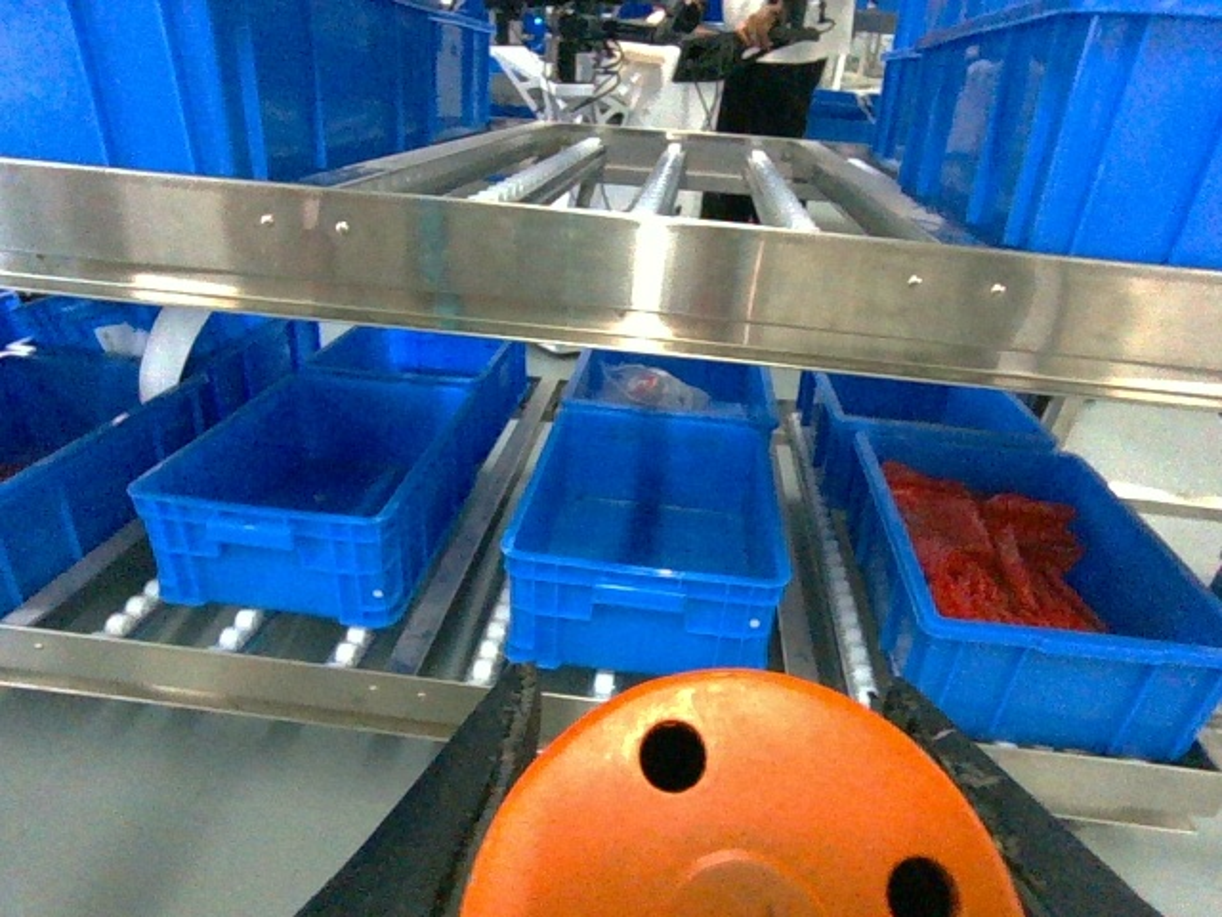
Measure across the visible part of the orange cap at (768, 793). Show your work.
Actual size ≈ 3.9 cm
Endpoints: (510, 793), (959, 793)
Size in pixels = 959 − 510 = 449 px
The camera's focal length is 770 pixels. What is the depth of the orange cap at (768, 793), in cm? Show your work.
Depth = focal length × actual size ÷ size in pixels = 770 × 3.9 ÷ 449 = 6.7 cm
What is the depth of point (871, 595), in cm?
108.5
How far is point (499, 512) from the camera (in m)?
1.248
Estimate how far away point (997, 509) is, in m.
1.155
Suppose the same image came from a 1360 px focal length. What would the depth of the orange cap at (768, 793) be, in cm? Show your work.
Depth = focal length × actual size ÷ size in pixels = 1360 × 3.9 ÷ 449 = 11.8 cm
